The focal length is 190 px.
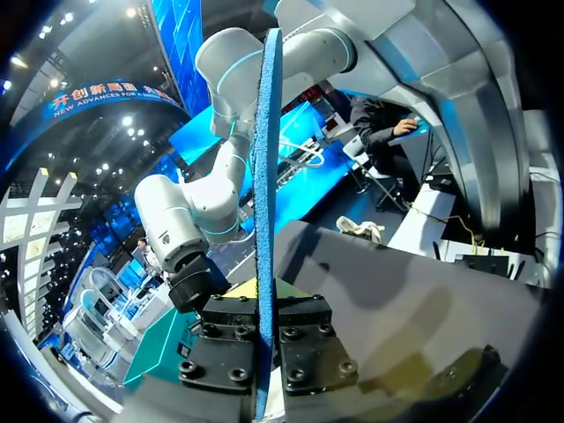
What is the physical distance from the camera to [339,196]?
2624mm

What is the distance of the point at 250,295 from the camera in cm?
8.9

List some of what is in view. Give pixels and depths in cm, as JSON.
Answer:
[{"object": "insole", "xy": [265, 176], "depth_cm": 7.3}]

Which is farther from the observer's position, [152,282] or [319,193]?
[152,282]

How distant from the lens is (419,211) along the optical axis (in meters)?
0.607

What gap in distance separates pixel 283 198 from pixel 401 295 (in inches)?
85.37

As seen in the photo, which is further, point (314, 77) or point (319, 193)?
point (319, 193)

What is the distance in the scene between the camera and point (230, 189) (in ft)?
1.344

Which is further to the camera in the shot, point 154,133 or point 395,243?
point 154,133

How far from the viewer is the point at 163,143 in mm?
4855

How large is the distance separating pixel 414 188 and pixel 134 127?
5.936 meters

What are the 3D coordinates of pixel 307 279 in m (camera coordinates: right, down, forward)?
(0.089, 0.189, 0.483)

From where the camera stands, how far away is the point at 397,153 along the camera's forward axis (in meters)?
1.081

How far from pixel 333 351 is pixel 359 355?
26.1 centimetres

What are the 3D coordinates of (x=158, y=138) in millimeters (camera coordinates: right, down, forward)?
(-3714, -2278, 4737)

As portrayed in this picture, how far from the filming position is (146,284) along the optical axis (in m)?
4.228

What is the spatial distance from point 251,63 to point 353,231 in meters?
0.786

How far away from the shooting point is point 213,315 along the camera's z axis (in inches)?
2.82
